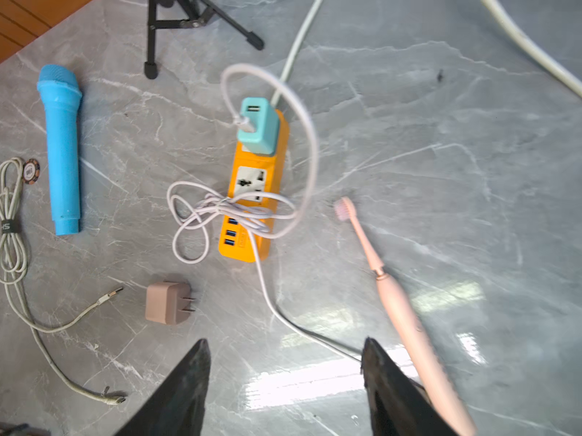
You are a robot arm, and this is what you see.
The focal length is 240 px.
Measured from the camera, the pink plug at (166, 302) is 286 mm away.
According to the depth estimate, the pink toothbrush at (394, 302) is 234 mm from the camera.
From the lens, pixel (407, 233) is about 254 mm away.
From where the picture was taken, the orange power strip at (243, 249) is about 264 mm away.
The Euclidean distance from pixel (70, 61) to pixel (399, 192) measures 544 mm.
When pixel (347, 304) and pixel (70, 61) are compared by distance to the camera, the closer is pixel (347, 304).
